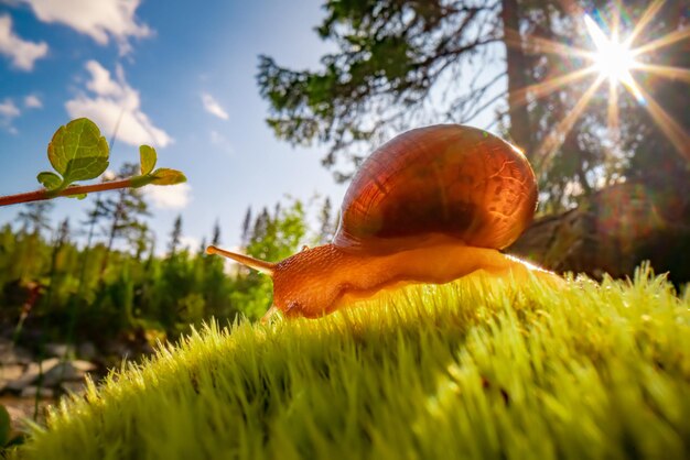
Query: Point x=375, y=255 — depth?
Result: 126 mm
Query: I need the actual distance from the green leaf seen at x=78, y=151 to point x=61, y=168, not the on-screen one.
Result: 4 mm
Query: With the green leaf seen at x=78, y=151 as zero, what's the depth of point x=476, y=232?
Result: 37 mm
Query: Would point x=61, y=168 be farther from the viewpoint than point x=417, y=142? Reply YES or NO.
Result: NO
